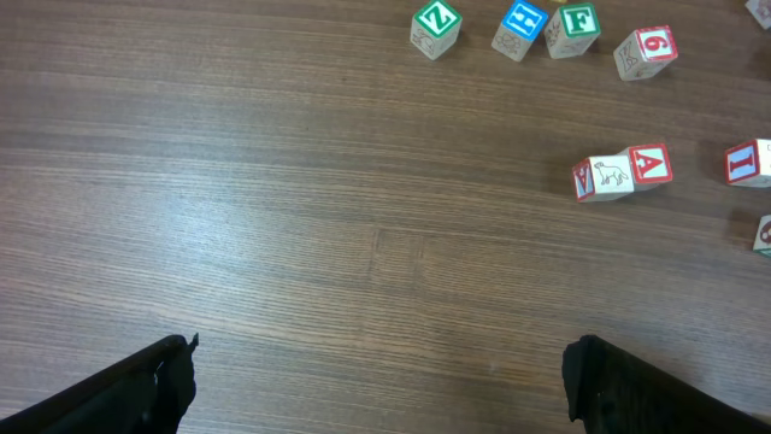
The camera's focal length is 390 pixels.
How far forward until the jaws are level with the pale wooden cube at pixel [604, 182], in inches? About 7.9 in.
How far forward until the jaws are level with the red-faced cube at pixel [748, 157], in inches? About 8.7 in.
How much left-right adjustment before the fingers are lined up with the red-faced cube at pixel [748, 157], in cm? 28.0 cm to the right.
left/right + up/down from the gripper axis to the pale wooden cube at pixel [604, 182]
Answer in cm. 16.1 cm to the right / 3.1 cm down.
